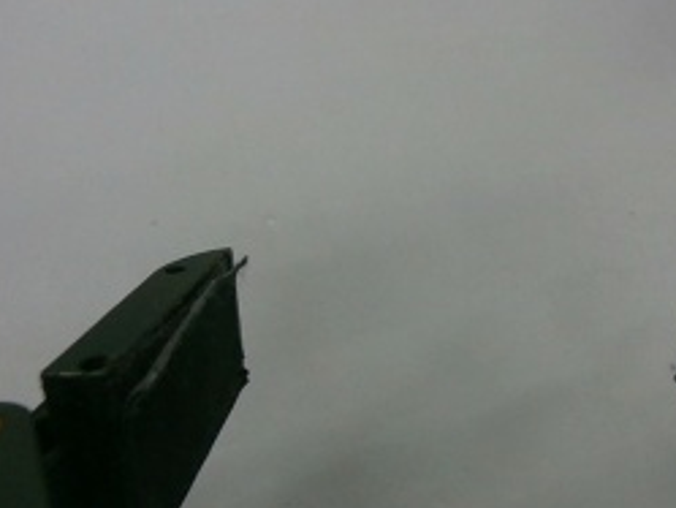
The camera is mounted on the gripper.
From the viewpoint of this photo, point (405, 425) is 13.0 centimeters away.
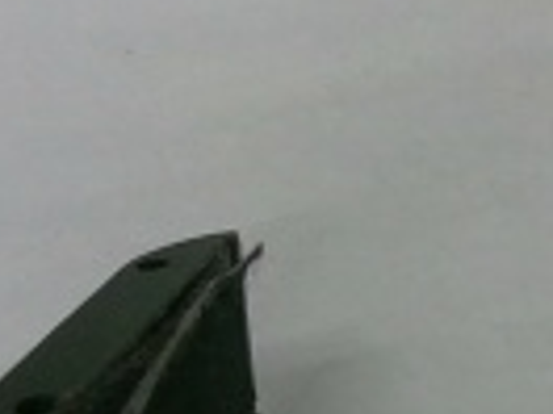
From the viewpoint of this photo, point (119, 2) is 14.9 centimeters away.
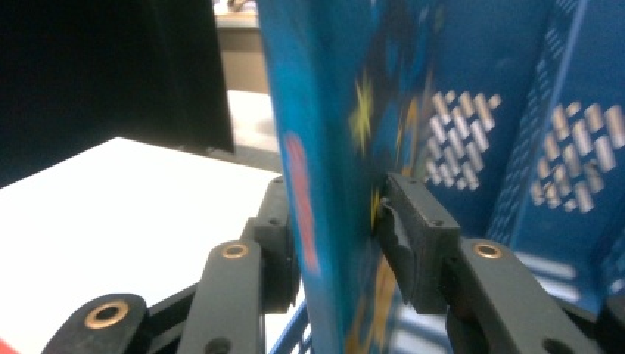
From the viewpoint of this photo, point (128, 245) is 33.1 centimeters away.
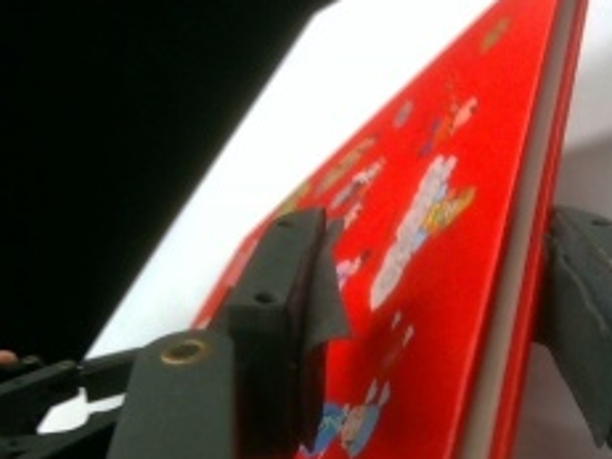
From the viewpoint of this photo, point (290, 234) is 9.5 centimeters away.
